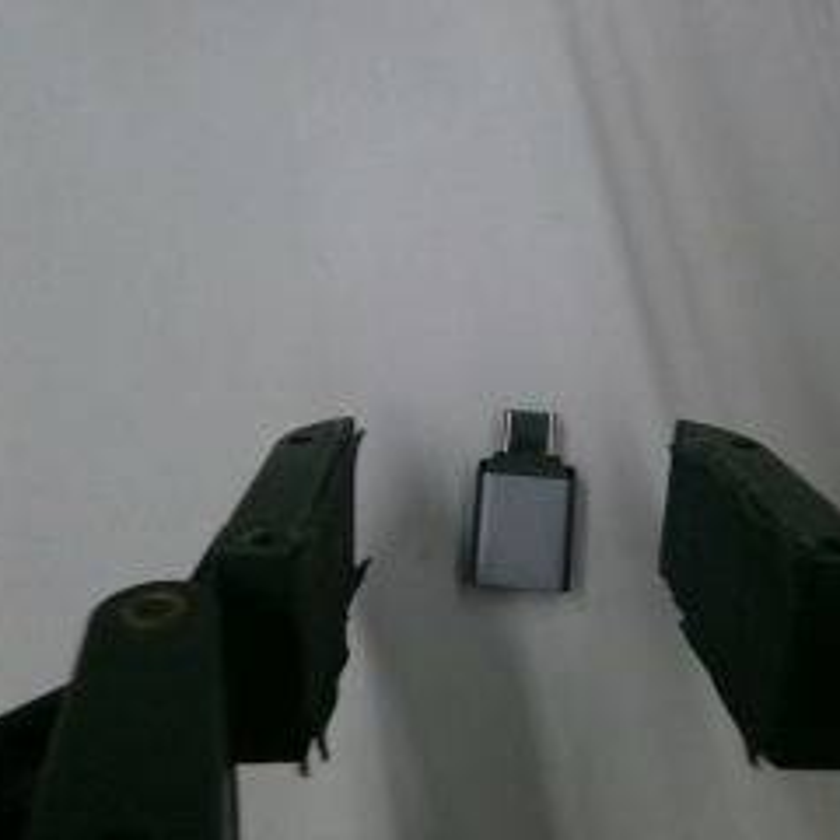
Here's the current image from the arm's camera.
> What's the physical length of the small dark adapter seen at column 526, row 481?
26 millimeters.
